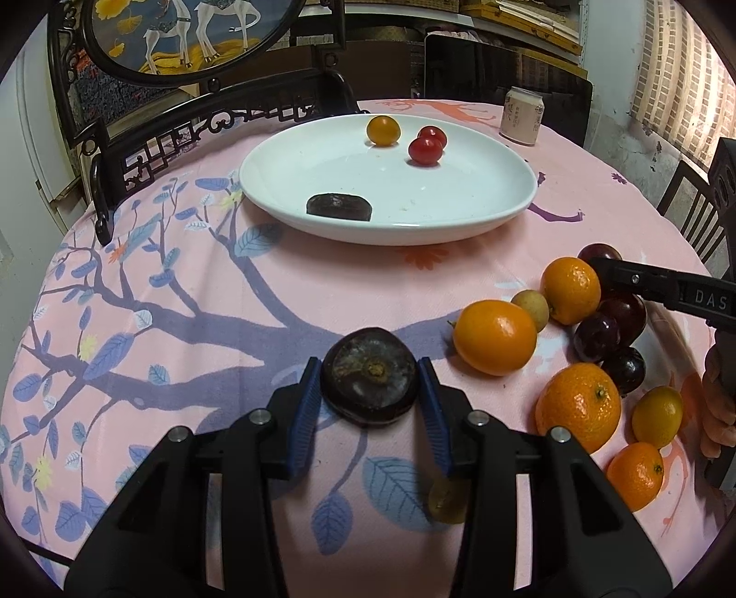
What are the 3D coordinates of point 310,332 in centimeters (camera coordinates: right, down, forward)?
(-3.0, 2.1, 14.3)

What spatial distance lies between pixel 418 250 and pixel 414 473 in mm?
133

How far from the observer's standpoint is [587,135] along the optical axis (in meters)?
1.020

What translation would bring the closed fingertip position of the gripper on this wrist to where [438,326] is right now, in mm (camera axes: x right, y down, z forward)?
(37, -16, 15)

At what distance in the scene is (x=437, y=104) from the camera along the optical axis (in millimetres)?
476

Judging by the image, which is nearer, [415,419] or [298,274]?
[415,419]

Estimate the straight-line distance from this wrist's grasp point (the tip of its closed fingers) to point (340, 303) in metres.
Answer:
0.040

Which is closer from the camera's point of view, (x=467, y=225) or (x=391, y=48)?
(x=467, y=225)

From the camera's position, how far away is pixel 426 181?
23.5 cm

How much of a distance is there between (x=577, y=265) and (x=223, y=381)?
0.201m

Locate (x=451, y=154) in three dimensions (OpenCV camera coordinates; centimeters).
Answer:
(9.2, -15.2, 27.8)

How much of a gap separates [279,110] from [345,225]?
31.9 cm

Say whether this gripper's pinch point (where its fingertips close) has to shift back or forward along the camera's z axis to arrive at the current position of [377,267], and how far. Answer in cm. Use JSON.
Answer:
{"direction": "forward", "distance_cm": 4.2}

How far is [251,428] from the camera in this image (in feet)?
0.231

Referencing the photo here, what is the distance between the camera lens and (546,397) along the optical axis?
9.9 centimetres

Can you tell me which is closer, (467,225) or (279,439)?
(279,439)

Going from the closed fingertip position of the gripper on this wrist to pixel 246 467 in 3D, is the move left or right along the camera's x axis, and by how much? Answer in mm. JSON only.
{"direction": "left", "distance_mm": 30}

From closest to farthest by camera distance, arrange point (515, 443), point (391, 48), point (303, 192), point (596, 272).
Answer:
point (515, 443)
point (596, 272)
point (303, 192)
point (391, 48)

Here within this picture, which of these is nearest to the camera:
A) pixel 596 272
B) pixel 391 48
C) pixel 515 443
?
pixel 515 443

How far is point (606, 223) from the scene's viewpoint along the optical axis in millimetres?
219

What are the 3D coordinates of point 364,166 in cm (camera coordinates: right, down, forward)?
(-0.4, -12.1, 25.4)

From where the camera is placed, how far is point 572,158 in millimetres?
340

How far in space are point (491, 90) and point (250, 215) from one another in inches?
95.64

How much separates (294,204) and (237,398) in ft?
0.494

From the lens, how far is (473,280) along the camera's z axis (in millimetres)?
166

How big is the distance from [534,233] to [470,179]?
0.269 ft

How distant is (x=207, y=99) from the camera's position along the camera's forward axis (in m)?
0.251
